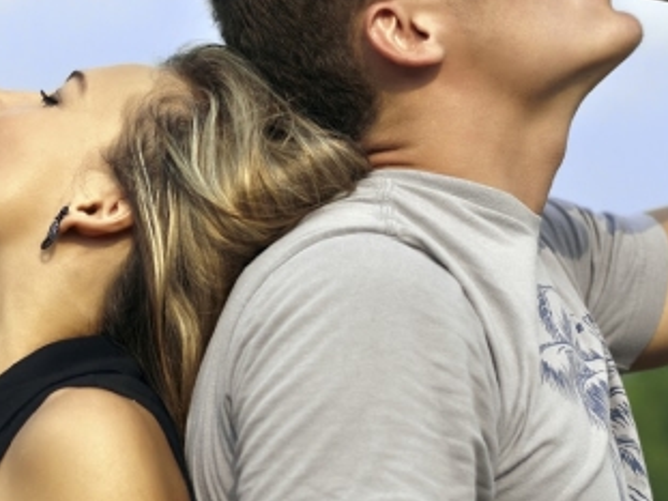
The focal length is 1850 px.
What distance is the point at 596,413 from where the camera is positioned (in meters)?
2.88

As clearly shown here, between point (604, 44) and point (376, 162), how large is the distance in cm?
42

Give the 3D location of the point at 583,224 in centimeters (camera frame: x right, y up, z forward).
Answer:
(48, 5, 365)

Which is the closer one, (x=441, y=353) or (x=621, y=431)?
(x=441, y=353)

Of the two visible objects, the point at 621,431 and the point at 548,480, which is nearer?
the point at 548,480

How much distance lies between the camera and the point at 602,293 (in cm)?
360

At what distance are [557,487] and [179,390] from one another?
664mm

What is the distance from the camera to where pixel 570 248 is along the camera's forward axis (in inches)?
140

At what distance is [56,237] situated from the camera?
9.93 feet

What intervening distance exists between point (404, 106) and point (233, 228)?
360 mm

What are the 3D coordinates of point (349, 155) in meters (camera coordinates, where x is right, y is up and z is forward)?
(0.02, 0.15, 2.99)

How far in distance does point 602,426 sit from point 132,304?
784mm

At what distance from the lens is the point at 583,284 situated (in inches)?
140

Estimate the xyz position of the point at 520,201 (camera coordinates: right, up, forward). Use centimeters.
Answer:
(31, 8, 306)

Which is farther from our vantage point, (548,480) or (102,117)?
(102,117)

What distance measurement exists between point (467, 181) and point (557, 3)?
1.17ft

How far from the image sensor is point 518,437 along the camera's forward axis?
2.64 meters

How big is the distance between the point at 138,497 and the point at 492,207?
0.76m

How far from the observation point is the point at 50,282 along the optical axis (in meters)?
3.04

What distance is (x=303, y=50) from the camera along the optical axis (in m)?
3.15

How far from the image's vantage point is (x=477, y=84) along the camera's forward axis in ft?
9.96
